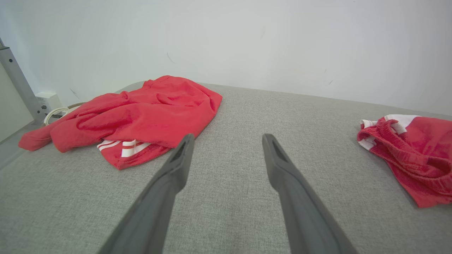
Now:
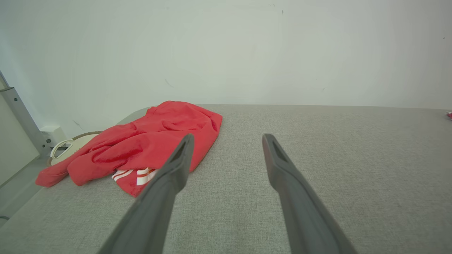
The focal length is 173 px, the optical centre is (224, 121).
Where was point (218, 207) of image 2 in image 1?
[207, 189]
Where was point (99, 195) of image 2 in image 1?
[82, 164]
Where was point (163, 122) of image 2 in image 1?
[158, 95]
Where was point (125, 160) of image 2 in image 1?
[112, 130]
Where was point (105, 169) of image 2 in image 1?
[90, 138]
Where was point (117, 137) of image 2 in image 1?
[106, 105]
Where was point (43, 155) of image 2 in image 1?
[37, 121]
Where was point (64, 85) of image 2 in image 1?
[61, 51]
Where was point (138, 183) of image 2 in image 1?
[123, 155]
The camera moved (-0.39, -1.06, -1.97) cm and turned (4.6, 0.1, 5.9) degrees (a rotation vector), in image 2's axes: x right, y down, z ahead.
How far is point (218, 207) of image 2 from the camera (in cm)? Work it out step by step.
Same point in image 1: (207, 189)
Lens distortion: small
With the camera's turn undone = (207, 189) rotated by (-4.6, -0.1, -5.9) degrees = (214, 207)
Parallax in x = 214 − 218 = -4 px, too small to triangulate
Depth ≈ 19.6 cm
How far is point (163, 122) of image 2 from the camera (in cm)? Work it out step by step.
Same point in image 1: (158, 95)
Lens distortion: small
With the camera's turn undone = (158, 95) rotated by (-4.6, -0.1, -5.9) degrees = (157, 116)
Parallax in x = 157 − 163 = -6 px, too small to triangulate
Depth ≈ 30.1 cm
